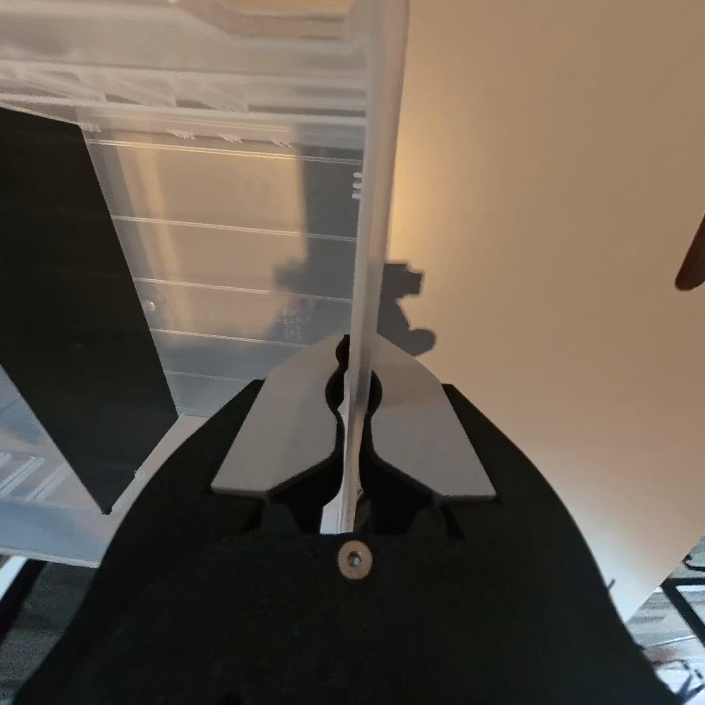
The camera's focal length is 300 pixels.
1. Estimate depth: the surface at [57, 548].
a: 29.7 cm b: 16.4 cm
b: 16.4 cm
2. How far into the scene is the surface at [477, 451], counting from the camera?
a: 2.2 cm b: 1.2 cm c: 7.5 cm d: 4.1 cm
c: 7.5 cm
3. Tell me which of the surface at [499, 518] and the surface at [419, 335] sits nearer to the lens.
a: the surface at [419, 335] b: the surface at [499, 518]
b: the surface at [499, 518]
